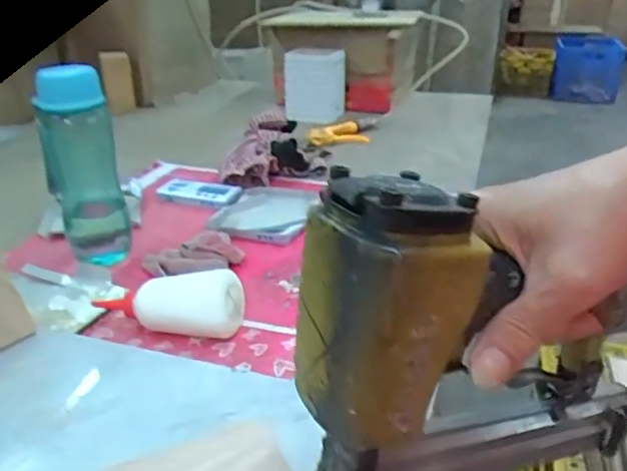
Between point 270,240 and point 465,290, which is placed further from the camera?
point 270,240

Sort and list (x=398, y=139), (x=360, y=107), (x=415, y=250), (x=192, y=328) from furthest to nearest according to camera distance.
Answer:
(x=360, y=107)
(x=398, y=139)
(x=192, y=328)
(x=415, y=250)

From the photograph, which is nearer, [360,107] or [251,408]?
[251,408]

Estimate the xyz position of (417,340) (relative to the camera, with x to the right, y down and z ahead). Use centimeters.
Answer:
(3.8, 3.9, 21.2)

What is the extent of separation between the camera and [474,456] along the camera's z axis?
29.0cm

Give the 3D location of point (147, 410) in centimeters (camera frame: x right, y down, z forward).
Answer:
(-13.1, 13.8, 45.3)

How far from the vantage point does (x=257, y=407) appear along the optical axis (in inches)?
17.87

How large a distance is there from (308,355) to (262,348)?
12.69 inches

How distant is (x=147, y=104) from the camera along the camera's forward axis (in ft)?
4.890

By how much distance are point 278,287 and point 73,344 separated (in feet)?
0.740

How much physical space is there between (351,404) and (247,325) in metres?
0.374

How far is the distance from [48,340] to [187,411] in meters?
0.187

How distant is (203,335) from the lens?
556 mm

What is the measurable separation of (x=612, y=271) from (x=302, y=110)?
3.766 ft

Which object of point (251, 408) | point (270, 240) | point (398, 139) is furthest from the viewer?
point (398, 139)

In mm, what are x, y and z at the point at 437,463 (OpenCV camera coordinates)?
(60, 111, 278)

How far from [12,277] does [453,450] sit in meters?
0.587

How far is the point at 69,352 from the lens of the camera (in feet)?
1.723

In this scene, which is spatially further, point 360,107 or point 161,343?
point 360,107

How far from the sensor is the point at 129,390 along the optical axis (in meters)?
0.473

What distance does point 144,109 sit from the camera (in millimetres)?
1398

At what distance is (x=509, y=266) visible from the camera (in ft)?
0.832

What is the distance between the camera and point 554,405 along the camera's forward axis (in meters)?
0.321
